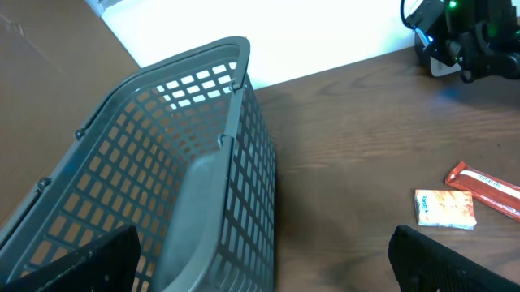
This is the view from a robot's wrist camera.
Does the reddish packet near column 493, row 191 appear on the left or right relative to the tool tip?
It's right for the reddish packet near column 493, row 191.
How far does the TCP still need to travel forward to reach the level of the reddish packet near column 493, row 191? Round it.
The reddish packet near column 493, row 191: 25 centimetres.
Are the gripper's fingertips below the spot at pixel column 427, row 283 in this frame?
No.
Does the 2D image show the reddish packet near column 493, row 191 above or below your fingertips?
In the 2D image, the reddish packet near column 493, row 191 is above the fingertips.
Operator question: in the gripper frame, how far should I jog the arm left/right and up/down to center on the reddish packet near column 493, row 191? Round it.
The gripper should go 34 centimetres to the right and 16 centimetres down.
